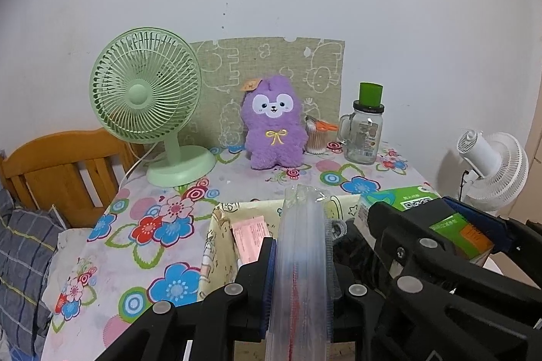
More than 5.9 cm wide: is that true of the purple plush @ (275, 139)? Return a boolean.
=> True
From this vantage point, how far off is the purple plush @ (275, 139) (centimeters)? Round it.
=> 49 cm.
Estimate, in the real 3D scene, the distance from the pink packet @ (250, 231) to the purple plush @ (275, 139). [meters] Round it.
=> 0.28 m.
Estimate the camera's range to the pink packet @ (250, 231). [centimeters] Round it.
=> 26 cm.
